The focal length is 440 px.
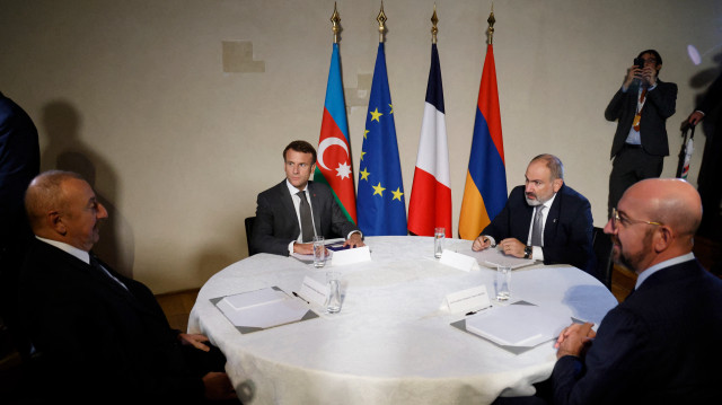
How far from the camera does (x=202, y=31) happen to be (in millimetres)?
3598

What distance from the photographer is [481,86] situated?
4.10m

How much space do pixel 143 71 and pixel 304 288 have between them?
2.68m

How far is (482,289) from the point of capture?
164 centimetres

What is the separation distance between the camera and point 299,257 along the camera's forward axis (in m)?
2.26

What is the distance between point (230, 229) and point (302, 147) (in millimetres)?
1554

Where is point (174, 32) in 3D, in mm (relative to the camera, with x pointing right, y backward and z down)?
(-1486, -3527, -1356)

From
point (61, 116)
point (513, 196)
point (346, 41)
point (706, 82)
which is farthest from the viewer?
point (706, 82)

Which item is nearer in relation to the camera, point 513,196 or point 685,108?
point 513,196

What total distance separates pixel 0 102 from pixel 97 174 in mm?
1136

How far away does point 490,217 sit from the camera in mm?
4176

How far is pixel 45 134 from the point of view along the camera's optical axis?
3.29 metres

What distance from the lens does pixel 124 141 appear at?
351 centimetres

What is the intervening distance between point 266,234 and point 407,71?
2.40m

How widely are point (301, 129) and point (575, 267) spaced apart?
8.61 feet

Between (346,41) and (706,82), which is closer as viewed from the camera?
(346,41)

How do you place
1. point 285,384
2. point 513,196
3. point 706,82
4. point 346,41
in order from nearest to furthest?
point 285,384 < point 513,196 < point 346,41 < point 706,82

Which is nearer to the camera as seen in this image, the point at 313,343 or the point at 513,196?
the point at 313,343

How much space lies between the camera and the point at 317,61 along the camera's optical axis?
12.9 feet

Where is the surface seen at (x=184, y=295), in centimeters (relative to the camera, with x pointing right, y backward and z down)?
(-153, -384, 80)

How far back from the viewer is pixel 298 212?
9.27 feet

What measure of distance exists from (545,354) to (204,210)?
3.18 metres

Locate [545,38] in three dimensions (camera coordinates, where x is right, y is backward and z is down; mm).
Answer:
(1894, -4551, -1680)
